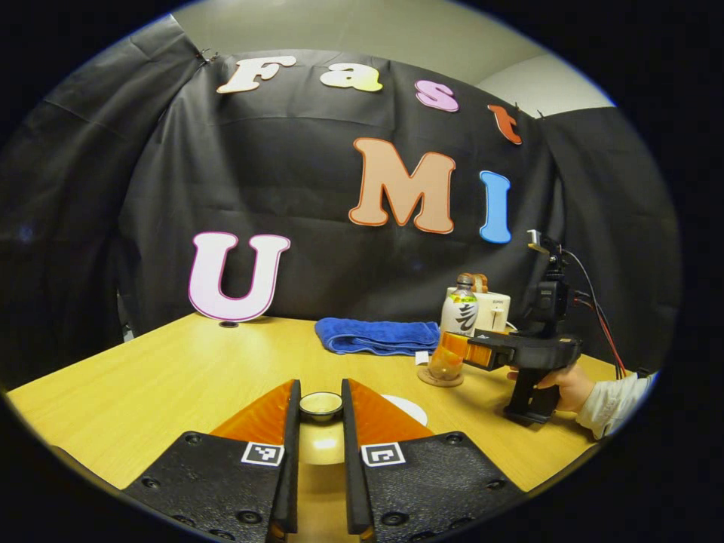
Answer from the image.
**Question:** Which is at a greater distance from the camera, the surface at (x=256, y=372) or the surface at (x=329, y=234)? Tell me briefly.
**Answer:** It would be the surface at (x=329, y=234).

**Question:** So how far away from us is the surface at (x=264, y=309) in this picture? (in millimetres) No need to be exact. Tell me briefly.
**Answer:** Around 604 mm.

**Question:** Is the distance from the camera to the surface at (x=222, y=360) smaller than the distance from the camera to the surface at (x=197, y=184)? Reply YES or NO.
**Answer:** YES

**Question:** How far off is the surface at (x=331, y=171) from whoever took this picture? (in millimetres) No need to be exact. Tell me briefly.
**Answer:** Roughly 672 mm.

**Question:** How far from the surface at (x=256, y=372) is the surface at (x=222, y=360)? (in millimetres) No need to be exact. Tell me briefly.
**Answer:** About 71 mm, straight-line.

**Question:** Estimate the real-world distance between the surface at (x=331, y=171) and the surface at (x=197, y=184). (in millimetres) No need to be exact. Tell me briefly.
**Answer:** Just about 429 mm.

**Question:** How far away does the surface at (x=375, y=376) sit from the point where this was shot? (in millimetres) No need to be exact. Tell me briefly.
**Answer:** The depth is 372 mm.

